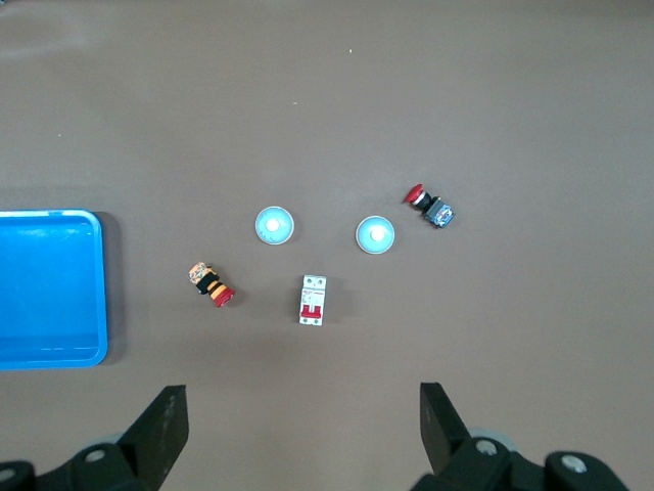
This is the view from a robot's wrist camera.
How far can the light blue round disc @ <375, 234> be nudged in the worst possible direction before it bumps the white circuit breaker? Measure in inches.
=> Approximately 3.1 inches
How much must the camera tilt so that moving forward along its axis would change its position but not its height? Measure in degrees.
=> Approximately 88 deg
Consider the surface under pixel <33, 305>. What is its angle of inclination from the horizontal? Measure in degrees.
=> Approximately 0 deg
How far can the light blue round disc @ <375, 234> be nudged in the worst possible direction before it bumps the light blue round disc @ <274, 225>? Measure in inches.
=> Approximately 4.1 inches
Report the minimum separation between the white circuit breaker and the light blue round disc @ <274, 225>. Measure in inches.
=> Approximately 2.5 inches
